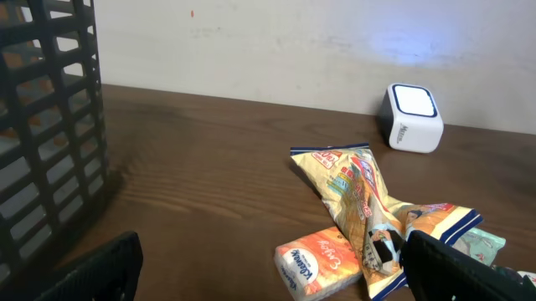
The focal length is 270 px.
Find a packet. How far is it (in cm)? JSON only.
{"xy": [315, 259], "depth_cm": 24.2}
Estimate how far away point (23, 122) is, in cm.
17.5
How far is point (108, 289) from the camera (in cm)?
7.2
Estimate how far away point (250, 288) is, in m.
0.247
